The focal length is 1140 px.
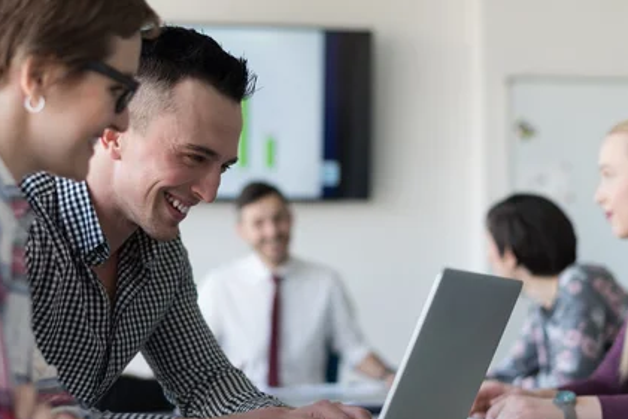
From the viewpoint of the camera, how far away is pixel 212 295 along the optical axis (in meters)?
4.92

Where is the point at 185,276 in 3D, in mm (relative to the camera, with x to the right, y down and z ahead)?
(-234, 122, 2074)

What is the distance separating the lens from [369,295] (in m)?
5.47

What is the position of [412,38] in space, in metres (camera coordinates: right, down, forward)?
(0.48, -0.84, 5.56)

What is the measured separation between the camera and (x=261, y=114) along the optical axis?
17.6ft

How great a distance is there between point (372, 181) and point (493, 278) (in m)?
3.96

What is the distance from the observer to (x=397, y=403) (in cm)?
134

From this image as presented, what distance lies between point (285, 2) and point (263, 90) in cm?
44

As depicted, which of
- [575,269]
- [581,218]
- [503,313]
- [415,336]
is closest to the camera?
[415,336]

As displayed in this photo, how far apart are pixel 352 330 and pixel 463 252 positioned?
868 millimetres

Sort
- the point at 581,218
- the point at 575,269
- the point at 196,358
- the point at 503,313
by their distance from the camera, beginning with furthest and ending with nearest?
the point at 581,218 → the point at 575,269 → the point at 196,358 → the point at 503,313

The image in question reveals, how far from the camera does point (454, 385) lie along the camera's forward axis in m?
1.55

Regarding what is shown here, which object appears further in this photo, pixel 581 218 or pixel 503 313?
pixel 581 218

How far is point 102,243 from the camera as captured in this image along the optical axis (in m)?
1.81

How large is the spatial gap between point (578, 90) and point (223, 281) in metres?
1.97

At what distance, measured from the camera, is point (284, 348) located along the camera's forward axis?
191 inches

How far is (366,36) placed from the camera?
5.40m

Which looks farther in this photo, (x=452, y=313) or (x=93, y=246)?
(x=93, y=246)

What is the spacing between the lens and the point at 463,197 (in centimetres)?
553

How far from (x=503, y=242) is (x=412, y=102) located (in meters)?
1.80

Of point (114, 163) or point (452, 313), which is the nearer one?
point (452, 313)

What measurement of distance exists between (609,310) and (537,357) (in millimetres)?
438

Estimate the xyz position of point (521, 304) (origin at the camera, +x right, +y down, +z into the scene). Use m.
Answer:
(0.99, 0.45, 5.42)
